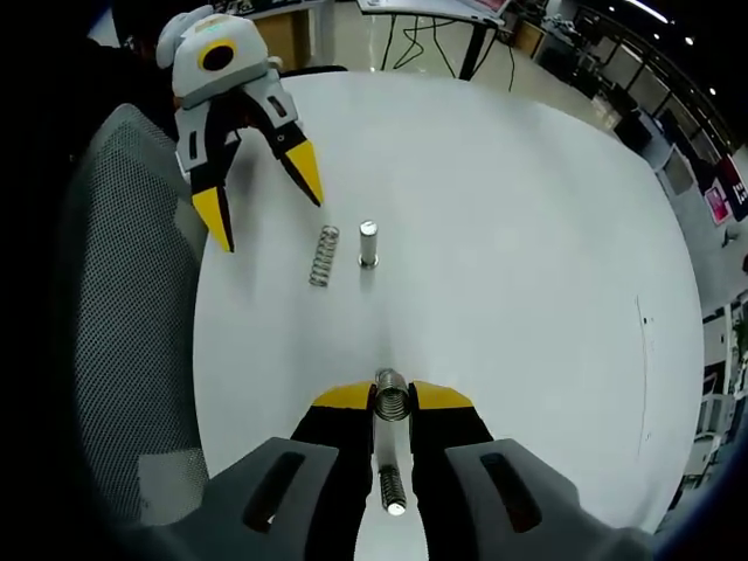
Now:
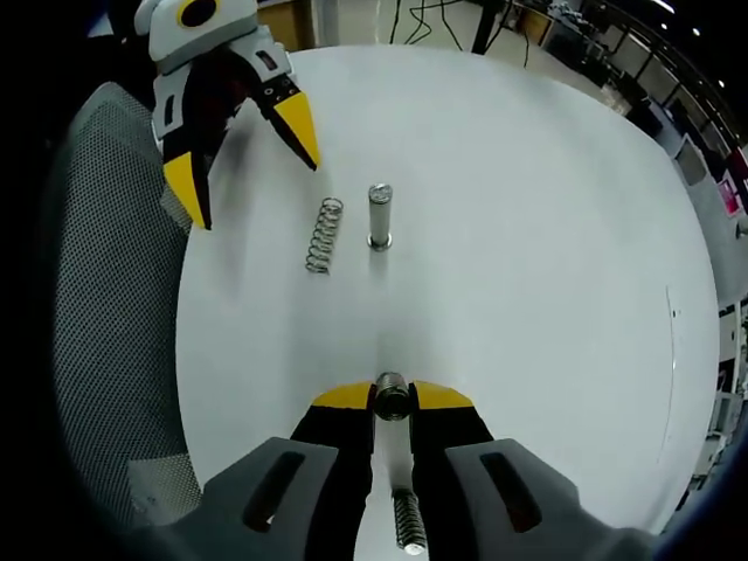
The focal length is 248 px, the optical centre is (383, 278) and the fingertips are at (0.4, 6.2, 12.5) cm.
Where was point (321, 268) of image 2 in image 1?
[322, 283]
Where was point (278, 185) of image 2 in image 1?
[284, 209]
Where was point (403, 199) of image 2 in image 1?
[393, 220]
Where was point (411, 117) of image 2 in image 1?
[400, 147]
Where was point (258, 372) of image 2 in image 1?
[268, 371]
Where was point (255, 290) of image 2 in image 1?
[266, 301]
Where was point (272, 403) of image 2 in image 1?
[277, 402]
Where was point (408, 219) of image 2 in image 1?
[397, 238]
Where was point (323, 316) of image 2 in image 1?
[323, 322]
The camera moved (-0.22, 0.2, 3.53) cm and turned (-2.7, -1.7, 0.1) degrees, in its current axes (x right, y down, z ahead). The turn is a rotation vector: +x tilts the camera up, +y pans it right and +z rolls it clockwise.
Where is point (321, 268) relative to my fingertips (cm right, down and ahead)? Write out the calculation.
Match in image 1: (322, 283)
Lens distortion: small
Without the rotation = (322, 283) rotated by (2.7, 1.7, -0.1) degrees = (330, 271)
Disparity in x = 330 - 321 = 9 px, too small to triangulate
Estimated depth ≈ 16.0 cm
Right of the camera = (x - centre x) · depth / focal length = (321 - 383) · 16.0 / 248 = -4.0 cm
Down from the camera = (y - centre y) · depth / focal length = (268 - 278) · 16.0 / 248 = -0.6 cm
Offset = (right, down, depth) - fingertips = (-4.0, -0.6, 16.0) - (0.4, 6.2, 12.5) = (-4.4, -6.8, 3.5) cm
Between the fingers? no
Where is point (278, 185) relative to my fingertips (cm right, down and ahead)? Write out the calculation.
Match in image 1: (284, 209)
Lens distortion: too large to triangulate
Estimated depth ≈ 18.1 cm
Right of the camera ≈ -8.6 cm
Down from the camera ≈ -7.6 cm
Offset = (right, down, depth) - fingertips = (-8.6, -7.6, 18.1) - (0.4, 6.2, 12.5) = (-9.0, -13.8, 5.6) cm
Between the fingers? no
